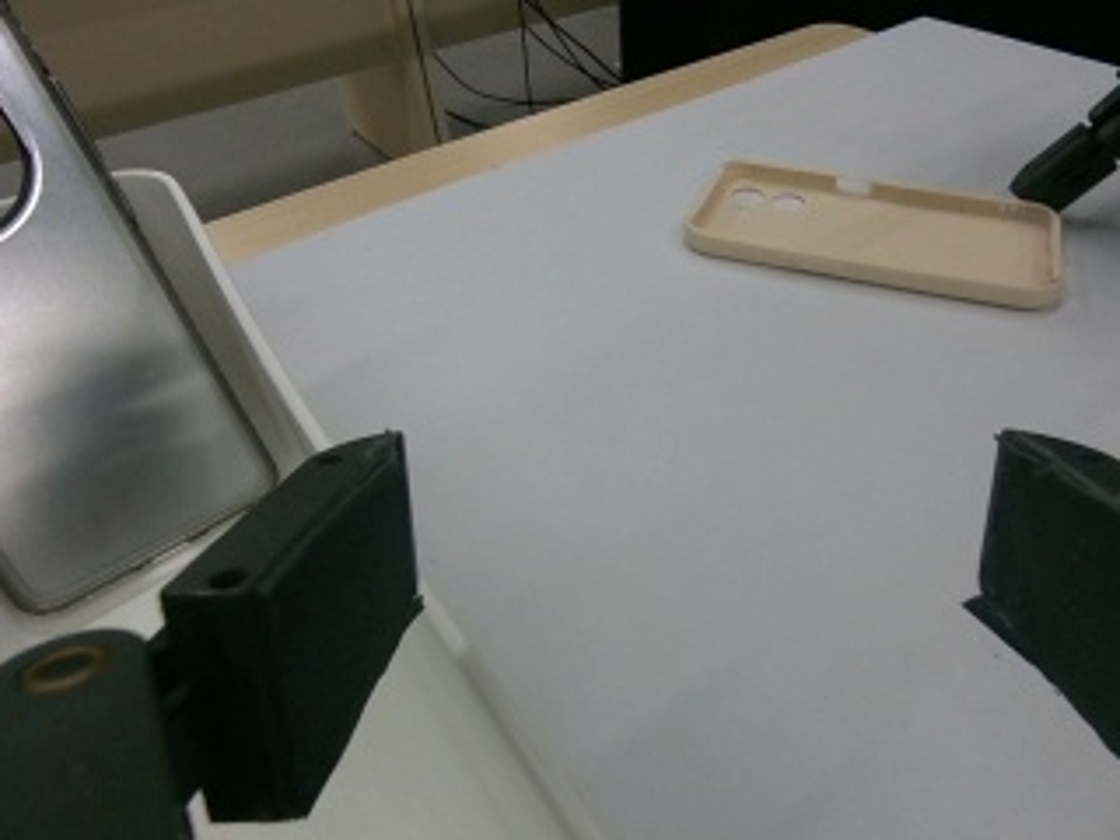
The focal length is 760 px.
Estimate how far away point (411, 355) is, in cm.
31.7
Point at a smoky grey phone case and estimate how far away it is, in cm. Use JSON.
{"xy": [82, 446], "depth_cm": 22.7}
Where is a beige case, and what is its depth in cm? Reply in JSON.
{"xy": [943, 243], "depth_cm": 36.4}
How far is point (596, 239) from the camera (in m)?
0.379
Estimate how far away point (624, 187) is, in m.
0.418
